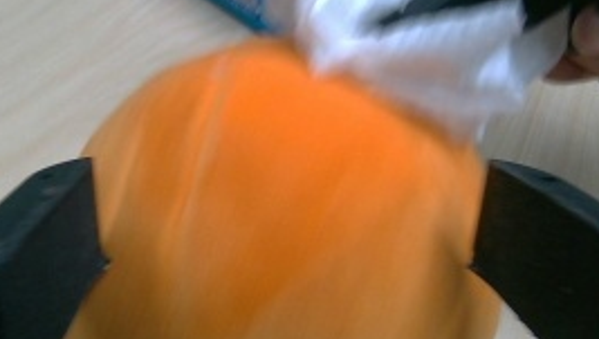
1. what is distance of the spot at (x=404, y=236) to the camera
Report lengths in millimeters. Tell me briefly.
It's about 111 millimeters away.
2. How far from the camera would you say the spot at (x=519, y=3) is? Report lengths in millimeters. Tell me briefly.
Approximately 134 millimeters.
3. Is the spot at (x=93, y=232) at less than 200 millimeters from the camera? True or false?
true
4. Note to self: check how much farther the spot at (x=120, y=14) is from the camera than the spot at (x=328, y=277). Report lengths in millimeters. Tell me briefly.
The gap is 199 millimeters.
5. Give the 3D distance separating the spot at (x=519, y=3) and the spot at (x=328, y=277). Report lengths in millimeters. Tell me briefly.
Just about 90 millimeters.
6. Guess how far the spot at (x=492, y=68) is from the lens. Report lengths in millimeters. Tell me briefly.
Looks like 122 millimeters.
